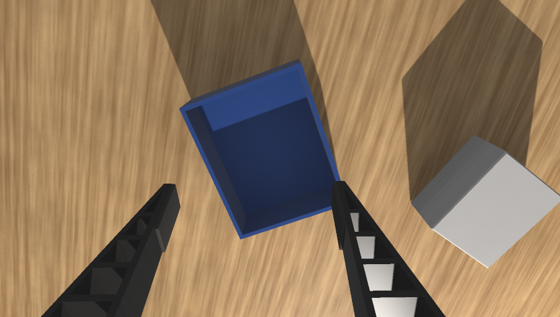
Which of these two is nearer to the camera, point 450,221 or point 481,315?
point 450,221

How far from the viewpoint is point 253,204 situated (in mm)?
281

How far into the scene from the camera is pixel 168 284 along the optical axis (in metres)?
0.309

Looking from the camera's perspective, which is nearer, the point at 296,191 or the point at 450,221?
the point at 450,221

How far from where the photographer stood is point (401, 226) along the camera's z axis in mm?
292

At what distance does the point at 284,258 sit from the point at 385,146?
0.124 meters

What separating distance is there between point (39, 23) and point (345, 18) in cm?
20.5

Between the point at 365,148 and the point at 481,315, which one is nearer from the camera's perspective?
the point at 365,148

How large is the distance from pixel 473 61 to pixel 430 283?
0.617 feet

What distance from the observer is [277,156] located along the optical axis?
10.53 inches

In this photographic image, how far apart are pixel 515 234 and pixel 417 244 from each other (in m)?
0.073

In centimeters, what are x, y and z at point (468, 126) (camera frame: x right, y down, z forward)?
(14.0, -2.4, 26.4)

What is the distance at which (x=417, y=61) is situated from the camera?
0.815 feet

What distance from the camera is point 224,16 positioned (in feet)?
0.779

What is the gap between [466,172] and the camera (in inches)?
9.77

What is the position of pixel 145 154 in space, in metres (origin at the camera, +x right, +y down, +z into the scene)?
(-0.102, -0.003, 0.270)

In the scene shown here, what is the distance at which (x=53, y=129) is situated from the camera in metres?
0.262
